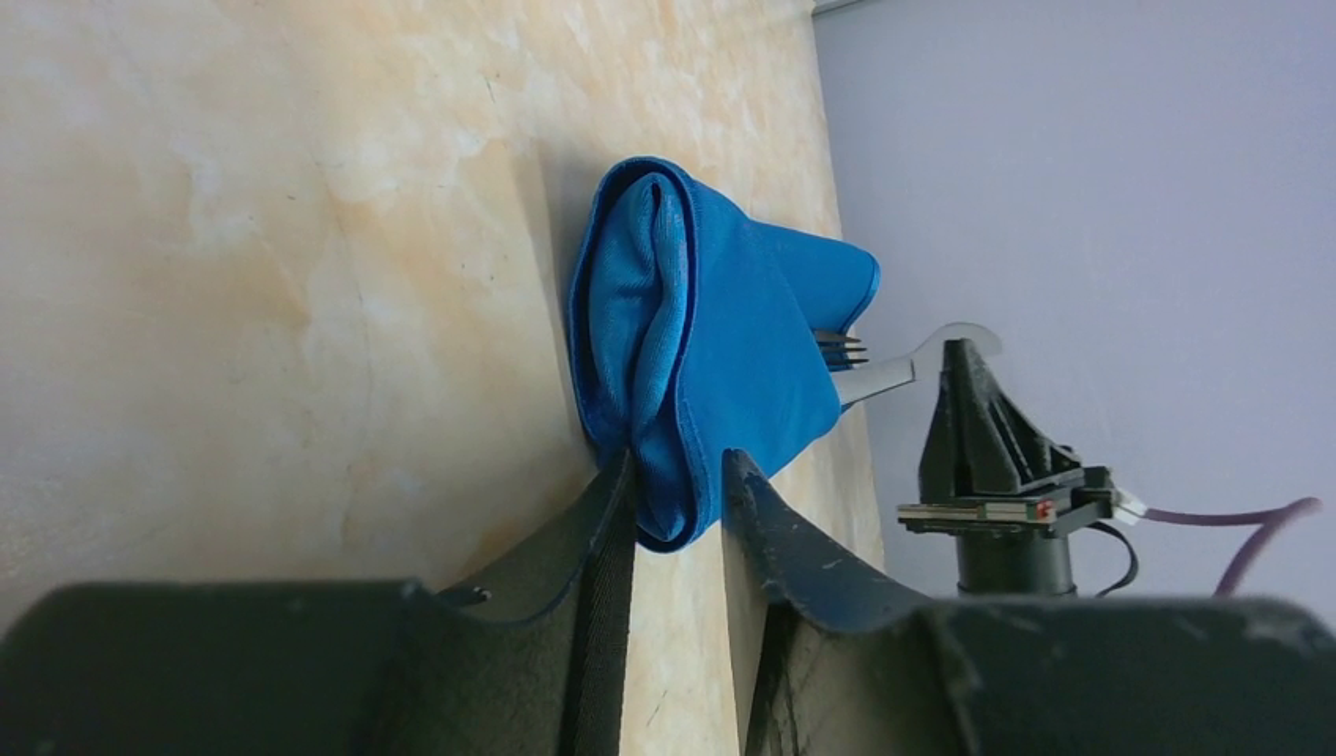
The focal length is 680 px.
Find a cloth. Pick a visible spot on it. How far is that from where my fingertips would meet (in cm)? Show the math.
Where the fingertips would meet: at (679, 466), depth ≈ 14.9 cm
Cloth: at (684, 274), depth ≈ 13.8 cm
Forward = object depth - fingertip depth = 13.8 - 14.9 = -1.1 cm
Right of the fingertips ≈ 0.1 cm
Down from the fingertips ≈ -4.0 cm
Total distance = √(forward² + right² + down²) = √((-1.1)² + 0.1² + (-4.0)²) = 4.1 cm
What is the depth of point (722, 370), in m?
0.169
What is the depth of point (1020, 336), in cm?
50.3
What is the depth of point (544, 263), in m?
0.142
